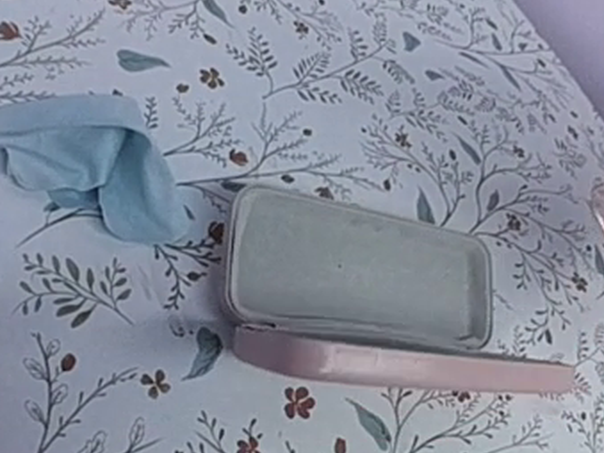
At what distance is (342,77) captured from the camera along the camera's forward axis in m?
0.428

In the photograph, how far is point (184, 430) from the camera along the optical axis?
243mm

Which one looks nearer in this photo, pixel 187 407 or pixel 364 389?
pixel 187 407

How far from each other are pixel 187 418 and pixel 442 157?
274 mm

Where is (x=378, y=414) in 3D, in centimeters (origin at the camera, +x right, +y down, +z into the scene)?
(3.7, 9.3, 29.0)

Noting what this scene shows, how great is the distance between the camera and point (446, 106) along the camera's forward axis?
47.6cm

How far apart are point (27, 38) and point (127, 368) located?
0.641 feet

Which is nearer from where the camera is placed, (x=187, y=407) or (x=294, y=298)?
(x=187, y=407)

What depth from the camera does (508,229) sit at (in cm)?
42.8

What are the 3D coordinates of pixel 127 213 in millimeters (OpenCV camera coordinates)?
(-82, -7, 278)

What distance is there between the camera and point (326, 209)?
0.340m

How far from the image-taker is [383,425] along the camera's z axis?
0.944 ft

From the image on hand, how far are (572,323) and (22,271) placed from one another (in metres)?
0.362

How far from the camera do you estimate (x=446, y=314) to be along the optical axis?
35.1 centimetres

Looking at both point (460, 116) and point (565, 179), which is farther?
point (565, 179)

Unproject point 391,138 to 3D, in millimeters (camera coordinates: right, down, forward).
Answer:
(61, -62, 417)

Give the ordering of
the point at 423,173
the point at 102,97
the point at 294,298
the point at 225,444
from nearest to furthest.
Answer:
1. the point at 225,444
2. the point at 102,97
3. the point at 294,298
4. the point at 423,173

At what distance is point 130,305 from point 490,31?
0.509m

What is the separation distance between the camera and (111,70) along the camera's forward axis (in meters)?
0.329

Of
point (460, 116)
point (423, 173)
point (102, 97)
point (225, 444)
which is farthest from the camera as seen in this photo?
point (460, 116)

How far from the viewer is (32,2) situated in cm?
32.6

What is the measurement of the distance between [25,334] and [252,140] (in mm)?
173

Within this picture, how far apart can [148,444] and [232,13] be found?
294 millimetres
